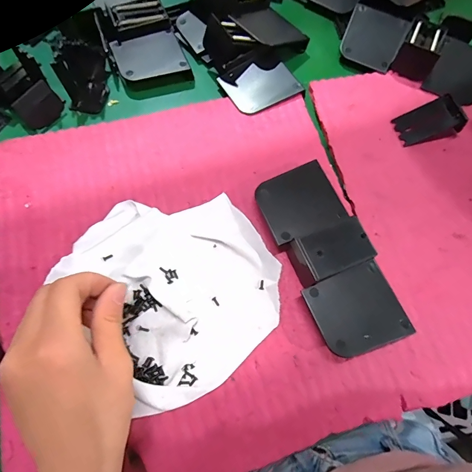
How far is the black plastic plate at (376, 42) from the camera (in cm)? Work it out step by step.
Edges: (346, 28), (399, 49)
Actual span ~ 6.5 cm
Span in pixels = sqrt((399 - 346)**2 + (49 - 28)**2) = 57 px
Focal length ~ 340 px
Distance = focal length * actual span / span in pixels = 340 * 6.5 / 57 = 38.8 cm
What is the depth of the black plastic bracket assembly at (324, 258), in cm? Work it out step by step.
Edges: (287, 171), (376, 348)
Actual span ~ 16.8 cm
Span in pixels = sqrt((376 - 287)**2 + (348 - 171)**2) = 198 px
Distance = focal length * actual span / span in pixels = 340 * 16.8 / 198 = 28.8 cm
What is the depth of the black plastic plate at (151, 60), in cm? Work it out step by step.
Edges: (113, 56), (185, 56)
Actual span ~ 7.9 cm
Span in pixels = 185 - 113 = 72 px
Distance = focal length * actual span / span in pixels = 340 * 7.9 / 72 = 37.3 cm
